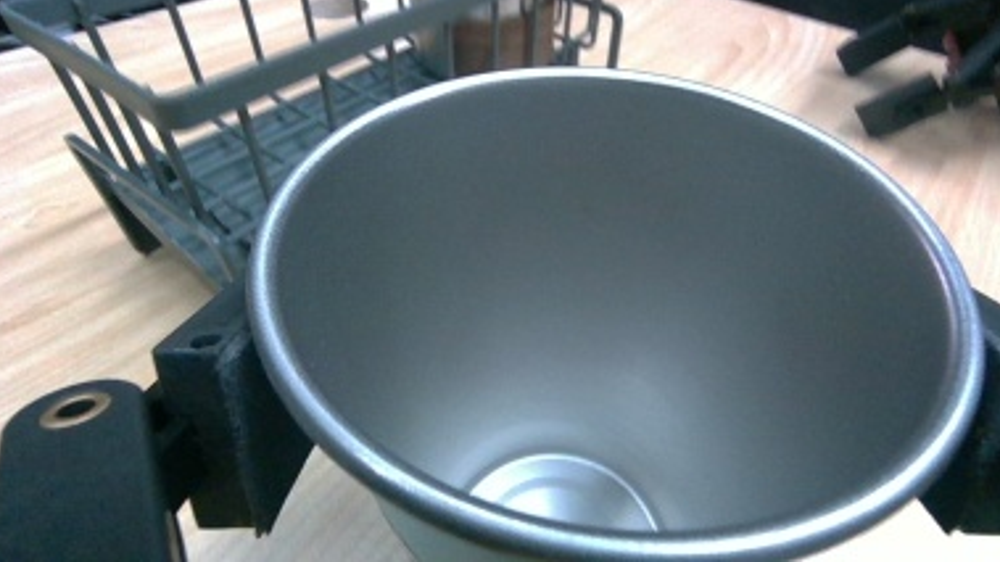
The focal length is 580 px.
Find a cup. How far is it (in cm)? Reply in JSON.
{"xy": [605, 325], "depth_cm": 13.6}
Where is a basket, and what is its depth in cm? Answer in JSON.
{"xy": [170, 98], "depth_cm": 13.3}
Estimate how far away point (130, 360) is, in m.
0.20
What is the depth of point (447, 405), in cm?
12.6
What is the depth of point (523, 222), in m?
0.12
